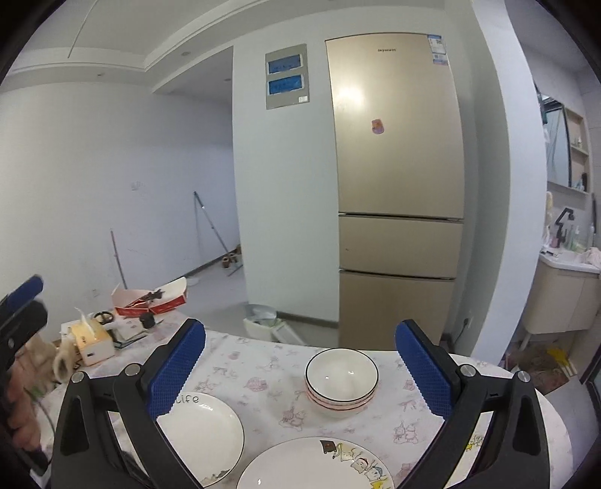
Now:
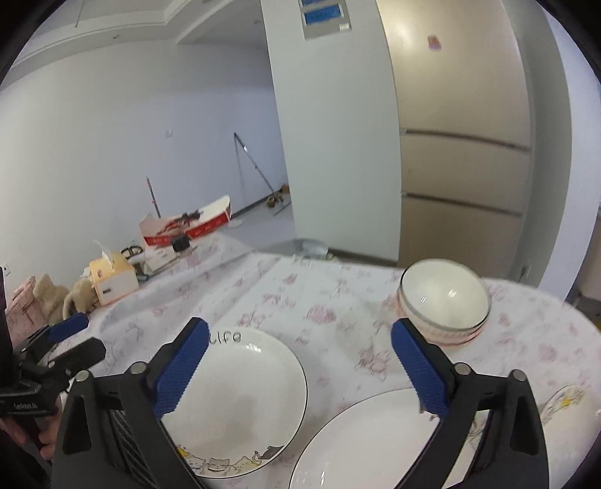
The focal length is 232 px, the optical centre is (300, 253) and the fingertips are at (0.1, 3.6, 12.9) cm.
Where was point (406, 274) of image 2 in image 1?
[314, 360]
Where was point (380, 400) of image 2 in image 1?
[298, 442]
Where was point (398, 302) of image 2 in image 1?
[305, 382]
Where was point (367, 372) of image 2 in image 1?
[288, 426]
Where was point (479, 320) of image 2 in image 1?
[370, 390]
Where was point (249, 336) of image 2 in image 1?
[204, 399]
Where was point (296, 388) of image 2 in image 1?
[237, 435]
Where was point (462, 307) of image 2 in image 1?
[357, 381]
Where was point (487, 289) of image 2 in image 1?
[377, 367]
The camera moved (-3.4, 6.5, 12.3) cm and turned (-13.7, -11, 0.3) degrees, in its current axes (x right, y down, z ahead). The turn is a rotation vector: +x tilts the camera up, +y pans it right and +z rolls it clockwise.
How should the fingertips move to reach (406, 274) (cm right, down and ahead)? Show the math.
In image 1: (314, 360)
Lens distortion: too large to triangulate
Depth ≈ 25.5 cm
Right of the camera ≈ 12.7 cm
Down from the camera ≈ 2.5 cm
Offset = (right, down, depth) - fingertips = (12.7, 2.5, 25.5) - (0.1, 3.6, 12.9) = (12.6, -1.1, 12.6) cm
Between the fingers? no
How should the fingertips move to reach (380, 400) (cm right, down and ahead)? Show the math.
In image 1: (298, 442)
Lens distortion: too large to triangulate
Depth ≈ 18.3 cm
Right of the camera ≈ 7.8 cm
Down from the camera ≈ 14.3 cm
Offset = (right, down, depth) - fingertips = (7.8, 14.3, 18.3) - (0.1, 3.6, 12.9) = (7.7, 10.7, 5.4) cm
Between the fingers? no
